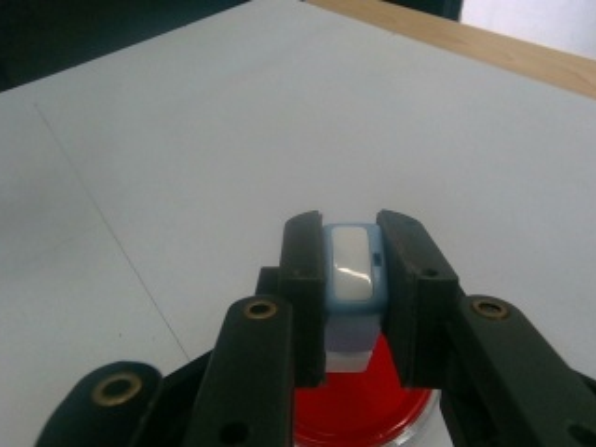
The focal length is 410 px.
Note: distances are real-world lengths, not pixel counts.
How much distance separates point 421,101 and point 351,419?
0.228 m

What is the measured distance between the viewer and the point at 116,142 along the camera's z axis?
0.992 feet

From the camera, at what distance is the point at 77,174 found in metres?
0.282

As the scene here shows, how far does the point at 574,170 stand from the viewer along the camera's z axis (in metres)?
0.222

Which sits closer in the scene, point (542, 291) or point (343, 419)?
point (343, 419)

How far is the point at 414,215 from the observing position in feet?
0.706

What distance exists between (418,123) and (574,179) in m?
0.099

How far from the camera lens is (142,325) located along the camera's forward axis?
191mm

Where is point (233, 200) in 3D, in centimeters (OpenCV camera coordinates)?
(-3.8, -1.4, 24.2)

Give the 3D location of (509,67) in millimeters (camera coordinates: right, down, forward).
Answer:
(182, -134, 340)

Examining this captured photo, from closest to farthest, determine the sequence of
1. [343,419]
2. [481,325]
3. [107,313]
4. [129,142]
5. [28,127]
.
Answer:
1. [481,325]
2. [343,419]
3. [107,313]
4. [129,142]
5. [28,127]

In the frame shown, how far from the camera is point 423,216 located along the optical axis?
21.4 cm

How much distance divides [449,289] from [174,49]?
411mm

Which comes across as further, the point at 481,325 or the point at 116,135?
the point at 116,135

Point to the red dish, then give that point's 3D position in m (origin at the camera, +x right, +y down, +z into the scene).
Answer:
(367, 410), at (0.024, 0.065, 0.139)

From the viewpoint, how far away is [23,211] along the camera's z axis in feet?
0.859

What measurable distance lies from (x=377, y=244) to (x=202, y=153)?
0.212 m

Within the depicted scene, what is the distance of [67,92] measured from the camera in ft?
1.211
